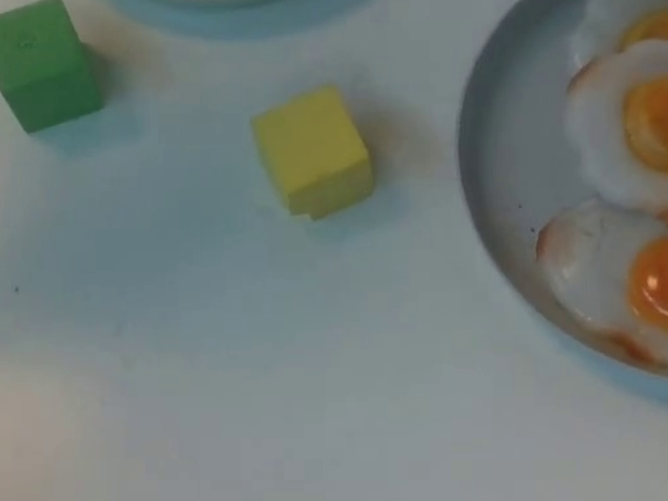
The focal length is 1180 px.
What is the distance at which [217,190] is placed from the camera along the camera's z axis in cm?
50.3

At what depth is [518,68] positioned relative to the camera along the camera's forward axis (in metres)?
0.51

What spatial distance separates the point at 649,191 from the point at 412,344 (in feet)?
0.36

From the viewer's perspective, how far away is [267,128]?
1.542ft

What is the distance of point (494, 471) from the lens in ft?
1.50

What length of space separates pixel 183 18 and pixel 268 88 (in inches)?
2.08

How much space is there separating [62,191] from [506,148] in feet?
0.62

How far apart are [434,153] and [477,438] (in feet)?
0.40

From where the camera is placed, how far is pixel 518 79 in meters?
0.51

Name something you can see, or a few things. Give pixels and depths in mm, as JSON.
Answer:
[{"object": "green cube", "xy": [41, 63], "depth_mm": 480}]

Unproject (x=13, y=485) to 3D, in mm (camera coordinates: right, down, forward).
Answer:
(-127, 93, 457)

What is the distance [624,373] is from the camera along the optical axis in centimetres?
47.1

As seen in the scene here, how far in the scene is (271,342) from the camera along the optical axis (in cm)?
47.8

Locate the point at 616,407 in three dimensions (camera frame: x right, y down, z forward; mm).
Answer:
(108, 61, 466)

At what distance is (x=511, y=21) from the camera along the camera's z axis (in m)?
0.50
